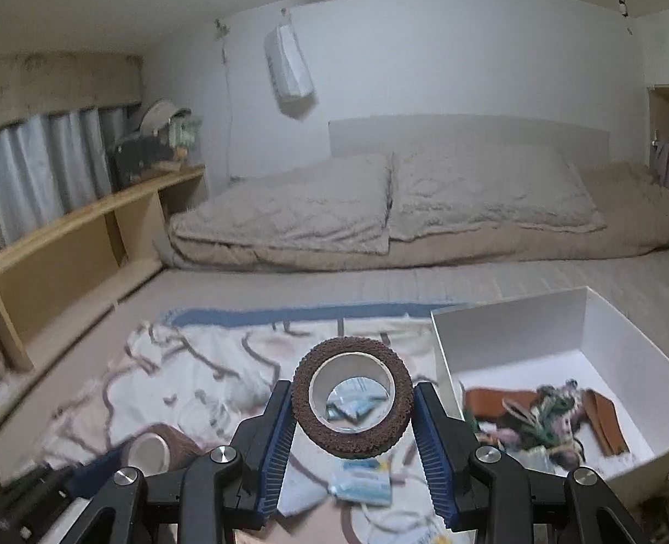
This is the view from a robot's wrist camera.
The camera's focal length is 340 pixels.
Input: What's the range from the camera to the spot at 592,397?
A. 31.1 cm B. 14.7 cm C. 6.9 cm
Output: A
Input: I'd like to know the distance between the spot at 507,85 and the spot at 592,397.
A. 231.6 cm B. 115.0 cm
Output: B
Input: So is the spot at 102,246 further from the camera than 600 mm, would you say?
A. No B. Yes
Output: B
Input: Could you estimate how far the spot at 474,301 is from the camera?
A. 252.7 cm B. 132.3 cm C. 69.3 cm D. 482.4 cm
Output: C
